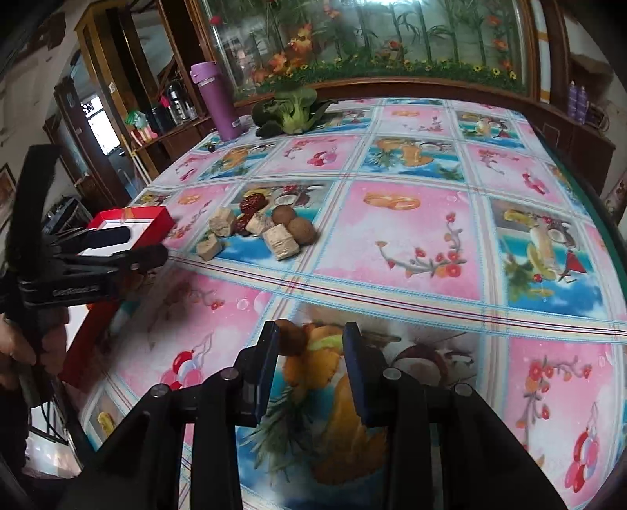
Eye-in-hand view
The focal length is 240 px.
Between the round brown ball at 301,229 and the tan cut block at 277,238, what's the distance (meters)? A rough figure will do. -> 0.02 meters or so.
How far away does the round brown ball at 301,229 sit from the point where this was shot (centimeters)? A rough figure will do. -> Looks like 19 centimeters.
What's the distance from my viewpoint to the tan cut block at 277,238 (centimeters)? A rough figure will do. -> 18 centimeters, roughly.
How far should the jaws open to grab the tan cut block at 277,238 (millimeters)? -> I'd estimate 20 millimeters.
